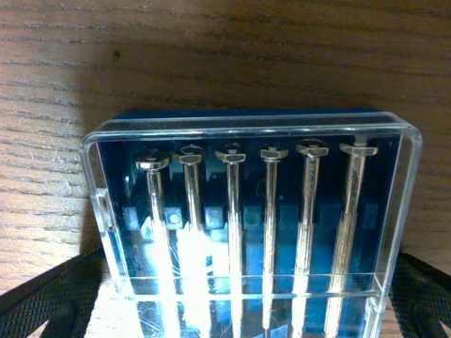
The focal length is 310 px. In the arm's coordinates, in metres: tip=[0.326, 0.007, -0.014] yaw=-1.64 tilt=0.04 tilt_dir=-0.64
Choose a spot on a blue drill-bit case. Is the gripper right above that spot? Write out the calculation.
Blue drill-bit case: at (201, 297)
Going straight down, the gripper lands at: (239, 279)
Gap right in the image ≈ -0.010 m
Gap up in the image ≈ 0.001 m
Image right, in the arm's axes = (cos(yaw), sin(yaw)) = (cos(-1.64), sin(-1.64)) = (-0.069, -0.998)
Image up, in the arm's axes = (-sin(yaw), cos(yaw)) = (0.998, -0.069)
Move = gap right × image right + gap up × image up = -0.010 × (-0.069, -0.998) + 0.001 × (0.998, -0.069) = (0.002, 0.010) m
New position = tip + move = (0.326, 0.007) + (0.002, 0.010) = (0.328, 0.017) m
Length of the move = √(0.002² + 0.010²) = 0.010 m
Lined up (within 0.02 m)? 0.010 < 0.02, so yes
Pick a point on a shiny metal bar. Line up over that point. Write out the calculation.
Shiny metal bar: at (358, 150)
Going straight down, the gripper lands at: (239, 279)
Gap right in the image ≈ 0.027 m
Gap up in the image ≈ 0.046 m
Image right, in the arm's axes = (cos(yaw), sin(yaw)) = (cos(-1.64), sin(-1.64)) = (-0.069, -0.998)
Image up, in the arm's axes = (-sin(yaw), cos(yaw)) = (0.998, -0.069)
Move = gap right × image right + gap up × image up = 0.027 × (-0.069, -0.998) + 0.046 × (0.998, -0.069) = (0.044, -0.030) m
New position = tip + move = (0.326, 0.007) + (0.044, -0.030) = (0.370, -0.023) m
Length of the move = √(0.044² + (-0.030)²) = 0.053 m
Lined up before the move (within 0.02 m)? 0.053 ≥ 0.02, so no
